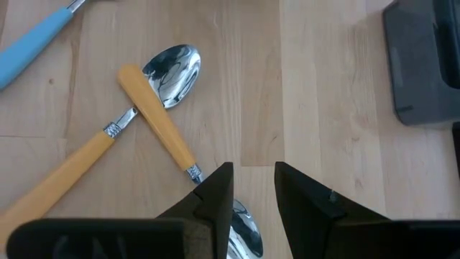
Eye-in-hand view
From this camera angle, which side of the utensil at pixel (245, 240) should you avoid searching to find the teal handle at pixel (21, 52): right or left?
Right
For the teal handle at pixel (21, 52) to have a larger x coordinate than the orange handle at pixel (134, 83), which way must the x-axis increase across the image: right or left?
Left
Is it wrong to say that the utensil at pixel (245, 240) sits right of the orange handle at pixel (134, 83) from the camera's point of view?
No
